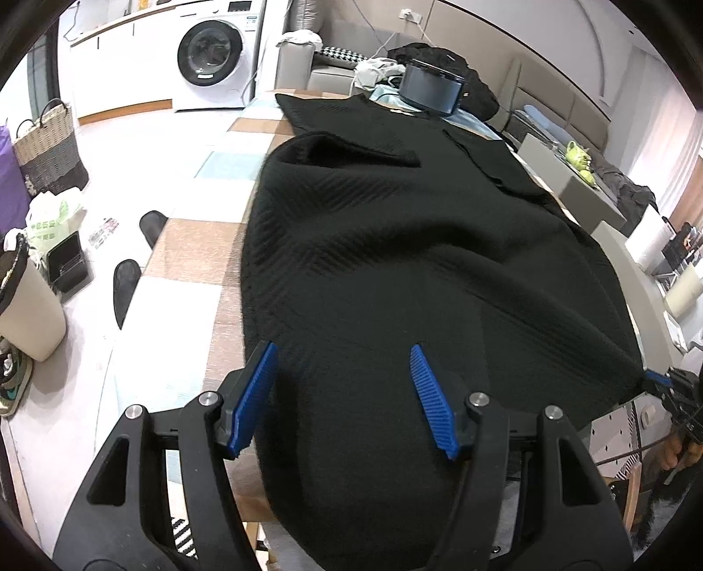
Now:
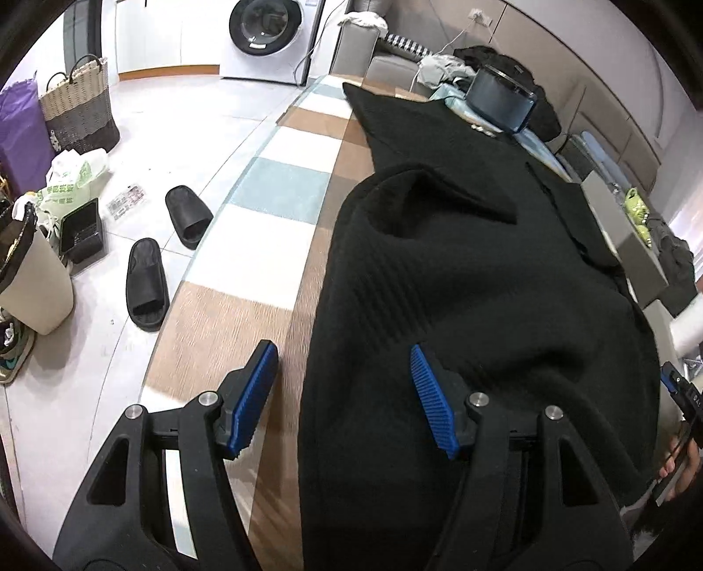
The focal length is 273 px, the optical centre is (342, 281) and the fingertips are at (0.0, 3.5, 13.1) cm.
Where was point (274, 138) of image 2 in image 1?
[223, 140]
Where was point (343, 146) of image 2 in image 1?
[275, 137]
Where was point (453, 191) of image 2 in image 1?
[353, 147]
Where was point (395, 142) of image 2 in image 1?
[312, 126]
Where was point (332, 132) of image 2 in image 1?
[266, 130]
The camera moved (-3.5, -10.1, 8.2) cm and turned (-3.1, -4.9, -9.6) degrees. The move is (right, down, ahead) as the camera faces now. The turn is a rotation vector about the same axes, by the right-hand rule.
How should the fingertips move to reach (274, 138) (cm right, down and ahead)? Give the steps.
Same point in image 1: (223, 140)
Lens distortion: too large to triangulate
Depth by eye ≈ 26.5 cm
Right of the camera ≈ -7.5 cm
Down from the camera ≈ -15.8 cm
From the fingertips = (right, down, depth) − fingertips = (-7.5, -15.8, 26.5) − (0.0, 3.5, 13.1) = (-7.5, -19.3, 13.4) cm
Between the fingers? no
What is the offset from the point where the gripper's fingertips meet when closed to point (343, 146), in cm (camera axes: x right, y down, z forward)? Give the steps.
Same point in image 1: (275, 137)
Lens distortion: too large to triangulate
Depth by eye ≈ 28.0 cm
Right of the camera ≈ 0.1 cm
Down from the camera ≈ -15.2 cm
From the fingertips = (right, down, depth) − fingertips = (0.1, -15.2, 28.0) − (0.0, 3.5, 13.1) = (0.1, -18.7, 14.9) cm
Between the fingers? no
